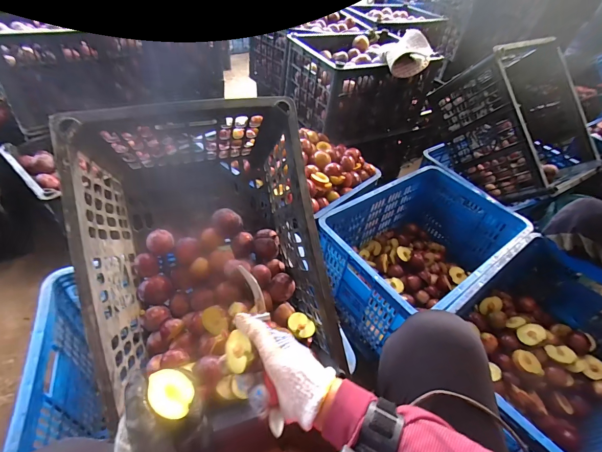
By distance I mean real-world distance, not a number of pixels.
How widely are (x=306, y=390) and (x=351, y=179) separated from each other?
2.293ft

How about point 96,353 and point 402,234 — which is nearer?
point 96,353

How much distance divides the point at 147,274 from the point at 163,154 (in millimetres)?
260

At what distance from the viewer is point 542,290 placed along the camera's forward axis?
94.4 centimetres

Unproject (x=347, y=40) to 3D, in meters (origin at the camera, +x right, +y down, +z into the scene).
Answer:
(0.176, -0.705, 1.211)

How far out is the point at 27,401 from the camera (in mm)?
487

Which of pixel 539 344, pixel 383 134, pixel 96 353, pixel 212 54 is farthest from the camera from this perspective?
pixel 212 54

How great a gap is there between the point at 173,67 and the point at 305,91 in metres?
0.70

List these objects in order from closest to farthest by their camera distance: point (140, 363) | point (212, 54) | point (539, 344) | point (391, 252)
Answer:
point (140, 363)
point (539, 344)
point (391, 252)
point (212, 54)

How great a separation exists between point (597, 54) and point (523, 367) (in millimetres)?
1736

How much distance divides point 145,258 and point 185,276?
88mm

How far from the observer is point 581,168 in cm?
108.8

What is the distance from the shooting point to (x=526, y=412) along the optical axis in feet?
2.46

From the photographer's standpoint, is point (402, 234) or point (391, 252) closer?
point (391, 252)

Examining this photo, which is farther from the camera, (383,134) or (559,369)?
(383,134)

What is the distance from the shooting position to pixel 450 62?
6.802 ft

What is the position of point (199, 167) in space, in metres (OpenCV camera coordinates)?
(-0.231, -0.133, 0.726)

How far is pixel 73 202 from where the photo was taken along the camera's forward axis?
42.4 centimetres

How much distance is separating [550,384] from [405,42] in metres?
1.11

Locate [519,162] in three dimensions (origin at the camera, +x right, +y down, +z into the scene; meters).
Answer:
(0.716, -0.208, 1.042)

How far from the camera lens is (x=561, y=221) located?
2.685 feet

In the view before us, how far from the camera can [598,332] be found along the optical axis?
887mm

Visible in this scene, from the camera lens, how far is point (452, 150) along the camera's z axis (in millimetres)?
1194
